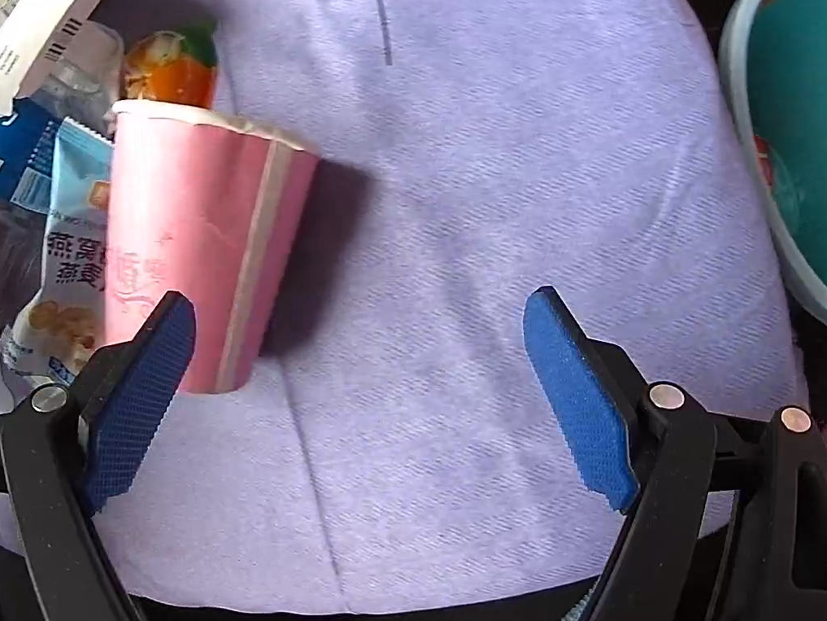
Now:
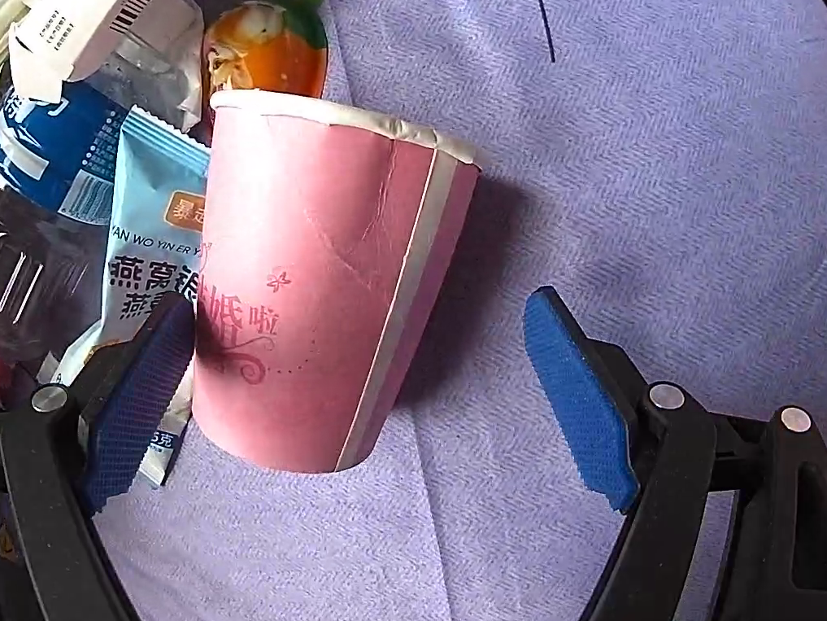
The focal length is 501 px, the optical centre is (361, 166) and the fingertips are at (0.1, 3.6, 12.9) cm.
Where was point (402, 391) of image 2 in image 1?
[267, 334]
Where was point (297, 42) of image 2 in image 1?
[192, 63]
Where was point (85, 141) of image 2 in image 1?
[30, 145]
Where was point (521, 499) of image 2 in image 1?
[374, 435]
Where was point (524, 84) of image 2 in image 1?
[362, 84]
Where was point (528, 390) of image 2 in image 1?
[369, 337]
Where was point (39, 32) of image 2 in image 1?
out of view
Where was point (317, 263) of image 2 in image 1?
[190, 227]
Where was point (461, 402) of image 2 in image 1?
[315, 345]
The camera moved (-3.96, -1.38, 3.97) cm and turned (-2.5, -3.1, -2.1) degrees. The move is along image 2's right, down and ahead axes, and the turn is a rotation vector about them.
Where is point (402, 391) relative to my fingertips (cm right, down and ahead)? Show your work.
Match in image 1: (267, 334)
Lens distortion: significant, but it mostly cancels in the depth
Corrected for the turn = (267, 334) rotated by (2.5, 3.1, 2.1) degrees = (290, 306)
Disparity in x = 290 - 402 = -112 px
Pixels from centre = 290 - 361 = -71 px
Depth = (focal length * move right - pixels from centre * move ahead) / disparity = (501 * (-3.96) - (-71) * 3.97) / (-112) = (-1983.96 - (-281.87)) / (-112) = -1702.09 / (-112) = 15.2 cm
Right of the camera: about 1.3 cm
Down from the camera: about 7.4 cm
Offset = (right, down, depth) - fingertips = (1.3, 7.4, 15.2) - (0.1, 3.6, 12.9) = (1.2, 3.8, 2.3) cm
Would closing now pinch that exact spot? no
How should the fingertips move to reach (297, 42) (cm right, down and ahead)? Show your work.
Match in image 1: (192, 63)
Lens distortion: too large to triangulate
Depth: about 17.4 cm
Right of the camera = (x - centre x) * depth / focal length = (297 - 361) * 17.4 / 501 = -2.2 cm
Down from the camera = (y - centre y) * depth / focal length = (42 - 166) * 17.4 / 501 = -4.3 cm
Offset = (right, down, depth) - fingertips = (-2.2, -4.3, 17.4) - (0.1, 3.6, 12.9) = (-2.3, -7.9, 4.5) cm
Would closing now pinch that exact spot? no
